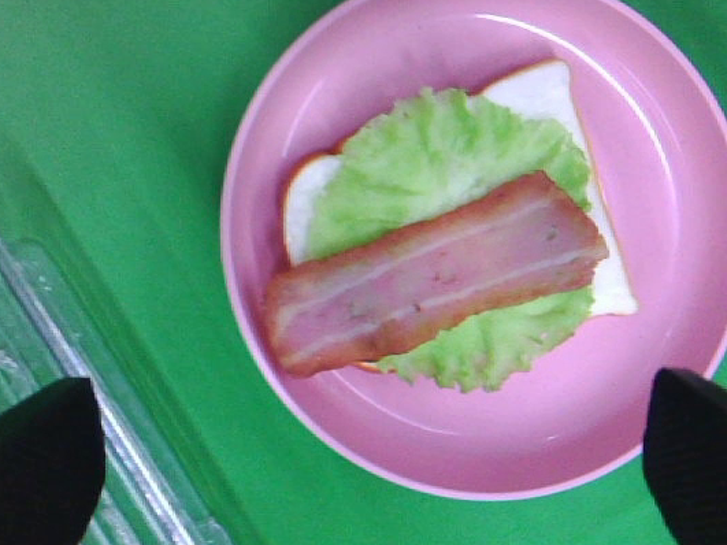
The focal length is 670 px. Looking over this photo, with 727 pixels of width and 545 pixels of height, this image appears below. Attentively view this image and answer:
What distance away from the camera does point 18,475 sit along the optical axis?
0.314 feet

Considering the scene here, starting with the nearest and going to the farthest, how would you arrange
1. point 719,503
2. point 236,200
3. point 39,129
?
point 719,503 < point 236,200 < point 39,129

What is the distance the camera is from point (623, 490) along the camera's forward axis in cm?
31.1

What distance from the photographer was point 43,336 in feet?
0.948

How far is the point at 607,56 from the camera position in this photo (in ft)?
0.895

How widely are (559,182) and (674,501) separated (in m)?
0.172

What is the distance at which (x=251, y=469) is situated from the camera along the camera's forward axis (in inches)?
11.86

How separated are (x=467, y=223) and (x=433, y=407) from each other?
82 mm

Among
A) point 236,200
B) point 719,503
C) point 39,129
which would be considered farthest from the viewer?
point 39,129

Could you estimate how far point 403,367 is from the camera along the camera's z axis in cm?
27.3

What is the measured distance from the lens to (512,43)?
273 millimetres

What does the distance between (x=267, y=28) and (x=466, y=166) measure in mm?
101

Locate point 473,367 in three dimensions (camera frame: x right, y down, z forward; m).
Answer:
(0.044, 0.038, 0.274)

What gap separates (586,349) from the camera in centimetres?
29.6

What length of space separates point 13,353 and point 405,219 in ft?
0.570

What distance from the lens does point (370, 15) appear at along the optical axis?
256 mm

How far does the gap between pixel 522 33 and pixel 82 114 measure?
184 mm

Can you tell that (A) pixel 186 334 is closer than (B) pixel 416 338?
No

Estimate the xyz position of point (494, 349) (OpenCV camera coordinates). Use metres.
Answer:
(0.053, 0.031, 0.273)

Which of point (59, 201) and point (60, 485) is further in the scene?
point (59, 201)

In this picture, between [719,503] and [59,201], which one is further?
[59,201]

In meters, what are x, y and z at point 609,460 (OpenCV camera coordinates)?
(0.099, 0.075, 0.276)

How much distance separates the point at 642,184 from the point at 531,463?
12.6cm
